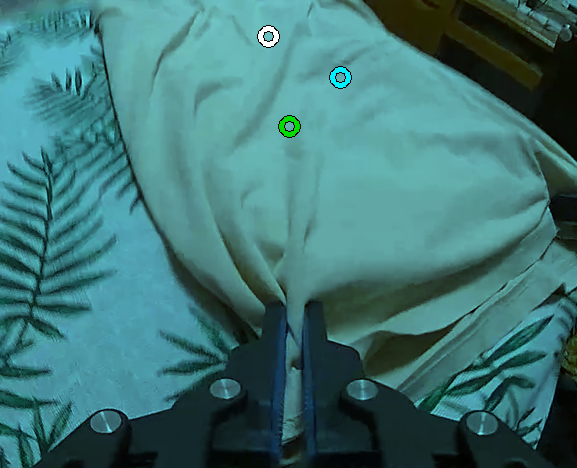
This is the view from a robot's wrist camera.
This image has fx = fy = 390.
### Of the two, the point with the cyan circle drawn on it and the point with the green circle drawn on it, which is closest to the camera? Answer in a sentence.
Checking the point with the cyan circle drawn on it against the point with the green circle drawn on it, the one with less depth is the point with the green circle drawn on it.

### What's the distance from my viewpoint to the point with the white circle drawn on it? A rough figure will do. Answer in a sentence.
The range from the camera to the point with the white circle drawn on it is 248 mm.

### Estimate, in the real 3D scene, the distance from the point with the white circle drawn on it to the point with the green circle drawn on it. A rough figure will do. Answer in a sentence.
The estimated distance from the point with the green circle drawn on it to the point with the white circle drawn on it is 106 mm.

